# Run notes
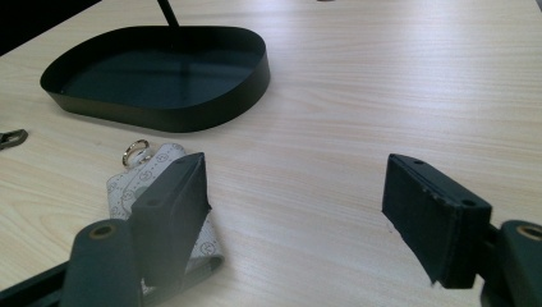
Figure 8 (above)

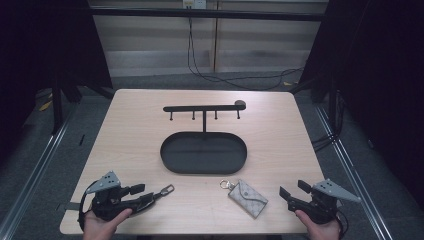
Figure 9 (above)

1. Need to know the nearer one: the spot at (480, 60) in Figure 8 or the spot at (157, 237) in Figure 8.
spot at (157, 237) in Figure 8
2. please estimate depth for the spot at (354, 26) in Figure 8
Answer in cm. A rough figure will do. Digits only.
35
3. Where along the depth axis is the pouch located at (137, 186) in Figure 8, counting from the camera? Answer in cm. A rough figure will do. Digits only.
19
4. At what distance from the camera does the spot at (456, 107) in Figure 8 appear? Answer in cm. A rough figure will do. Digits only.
23
